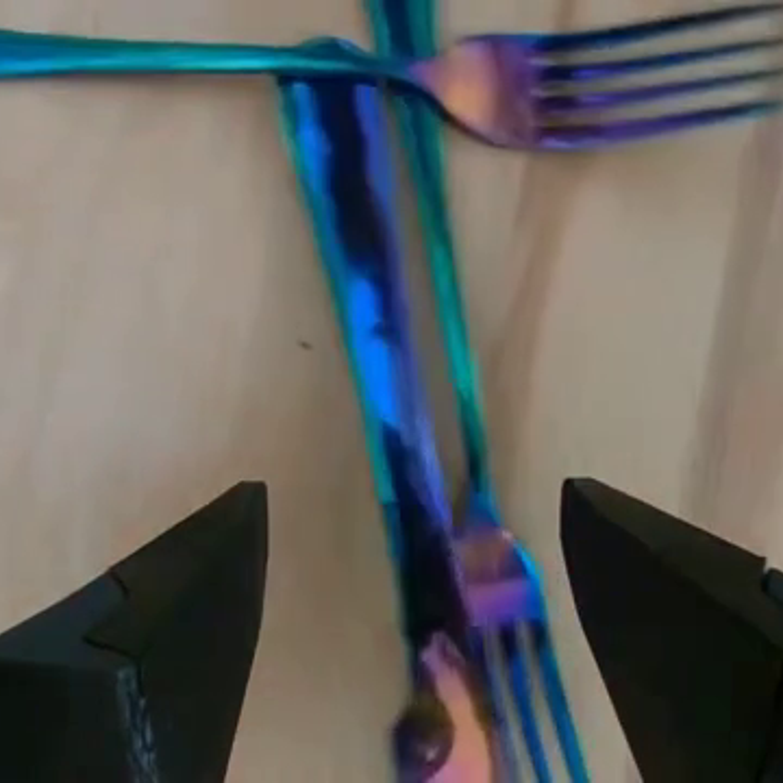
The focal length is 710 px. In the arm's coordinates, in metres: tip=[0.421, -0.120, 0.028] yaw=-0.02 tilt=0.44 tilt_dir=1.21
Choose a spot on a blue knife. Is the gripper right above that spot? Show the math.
Blue knife: pixel (373, 414)
Going straight down, the gripper lands at: (383, 506)
Offset right in the image ≈ -0.002 m
Offset up in the image ≈ 0.018 m
Image right, in the arm's axes = (cos(yaw), sin(yaw)) = (cos(-0.02), sin(-0.02)) = (1.000, -0.020)
Image up, in the arm's axes = (-sin(yaw), cos(yaw)) = (0.020, 1.000)
Move = offset right × image right + offset up × image up = -0.002 × (1.000, -0.020) + 0.018 × (0.020, 1.000) = (-0.002, 0.018) m
New position = tip + move = (0.421, -0.120) + (-0.002, 0.018) = (0.419, -0.102) m
Length of the move = √((-0.002)² + 0.018²) = 0.018 m
Lined up (within 0.02 m)? 0.018 < 0.02, so yes
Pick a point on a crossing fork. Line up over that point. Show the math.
Crossing fork: pixel (483, 90)
Going straight down, the gripper lands at: (383, 506)
Offset right in the image ≈ 0.022 m
Offset up in the image ≈ 0.085 m
Image right, in the arm's axes = (cos(yaw), sin(yaw)) = (cos(-0.02), sin(-0.02)) = (1.000, -0.020)
Image up, in the arm's axes = (-sin(yaw), cos(yaw)) = (0.020, 1.000)
Move = offset right × image right + offset up × image up = 0.022 × (1.000, -0.020) + 0.085 × (0.020, 1.000) = (0.024, 0.085) m
New position = tip + move = (0.421, -0.120) + (0.024, 0.085) = (0.445, -0.035) m
Length of the move = √(0.024² + 0.085²) = 0.088 m
Lined up already (within 0.02 m)? 0.088 ≥ 0.02, so no
